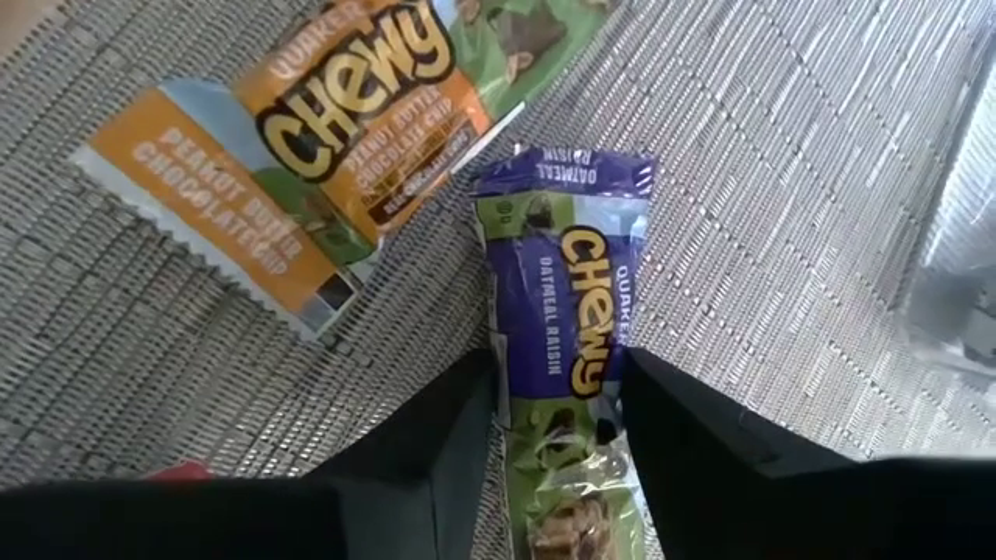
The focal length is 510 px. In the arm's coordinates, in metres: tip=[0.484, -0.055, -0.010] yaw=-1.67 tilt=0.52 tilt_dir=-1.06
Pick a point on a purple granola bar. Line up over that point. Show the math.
Purple granola bar: pixel (564, 335)
Spot straight below the gripper: (556, 367)
Offset right in the image: about -0.009 m
Offset up in the image: about 0.011 m
Image right, in the arm's axes = (cos(yaw), sin(yaw)) = (cos(-1.67), sin(-1.67)) = (-0.099, -0.995)
Image up, in the arm's axes = (-sin(yaw), cos(yaw)) = (0.995, -0.099)
Move = offset right * image right + offset up * image up = -0.009 * (-0.099, -0.995) + 0.011 * (0.995, -0.099) = (0.012, 0.008) m
Goal = tip + move = (0.484, -0.055) + (0.012, 0.008) = (0.496, -0.047) m
Length of the move = sqrt(0.012^2 + 0.008^2) = 0.014 m
Lined up before moving (within 0.02 m)? 0.014 < 0.02, so yes
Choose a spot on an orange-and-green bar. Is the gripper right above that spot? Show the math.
Orange-and-green bar: pixel (312, 109)
Spot straight below the gripper: (556, 367)
Offset right in the image: about -0.050 m
Offset up in the image: about 0.046 m
Image right, in the arm's axes = (cos(yaw), sin(yaw)) = (cos(-1.67), sin(-1.67)) = (-0.099, -0.995)
Image up, in the arm's axes = (-sin(yaw), cos(yaw)) = (0.995, -0.099)
Move = offset right * image right + offset up * image up = -0.050 * (-0.099, -0.995) + 0.046 * (0.995, -0.099) = (0.051, 0.045) m
Goal = tip + move = (0.484, -0.055) + (0.051, 0.045) = (0.535, -0.010) m
Length of the move = sqrt(0.051^2 + 0.045^2) = 0.068 m
Lined up (within 0.02 m)? 0.068 >= 0.02, so no
